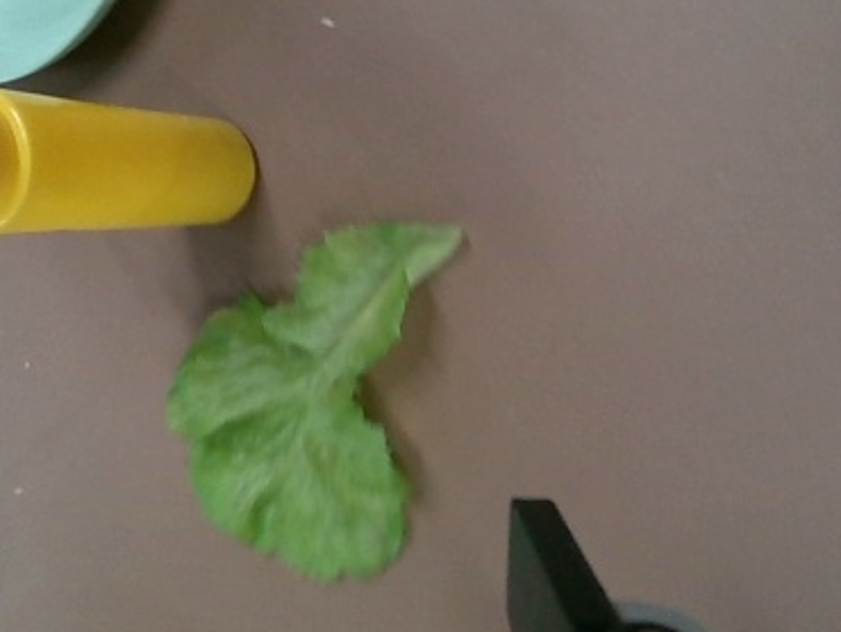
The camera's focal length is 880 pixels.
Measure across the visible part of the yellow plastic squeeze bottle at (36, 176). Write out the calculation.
Actual span ≈ 4.5 cm
Edge pixels: (28, 230), (50, 98)
Span in pixels = √((50 − 28)² + (230 − 98)²) = 134 px
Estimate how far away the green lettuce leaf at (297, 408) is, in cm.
38.8
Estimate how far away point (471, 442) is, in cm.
34.3
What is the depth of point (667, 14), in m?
0.310
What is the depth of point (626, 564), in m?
0.314
